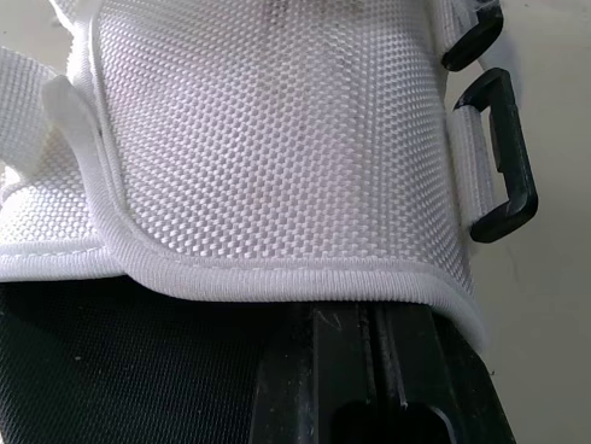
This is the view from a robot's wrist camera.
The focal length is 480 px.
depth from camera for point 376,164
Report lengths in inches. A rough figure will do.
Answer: 3 in
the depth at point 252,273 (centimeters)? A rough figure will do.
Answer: 7 cm
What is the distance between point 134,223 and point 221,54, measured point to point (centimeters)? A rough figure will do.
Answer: 3 cm
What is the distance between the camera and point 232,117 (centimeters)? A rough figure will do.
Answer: 8 cm
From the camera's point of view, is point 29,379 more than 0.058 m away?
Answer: yep
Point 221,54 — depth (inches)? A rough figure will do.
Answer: 3 in
